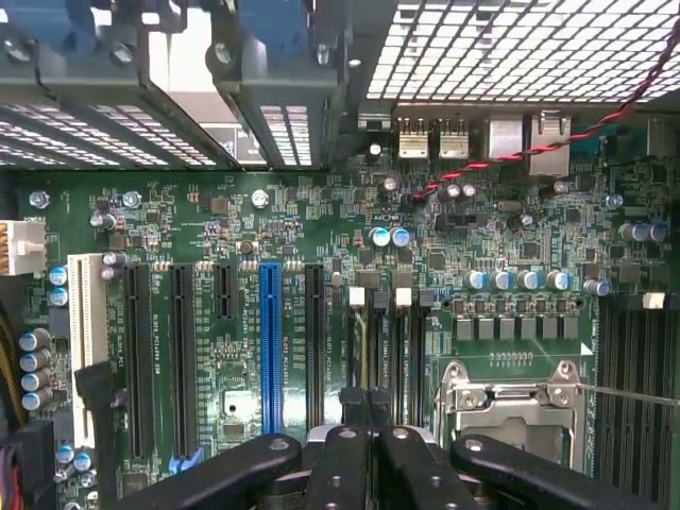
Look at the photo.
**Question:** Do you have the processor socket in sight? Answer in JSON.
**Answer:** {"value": true}

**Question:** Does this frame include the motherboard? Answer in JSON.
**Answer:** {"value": true}

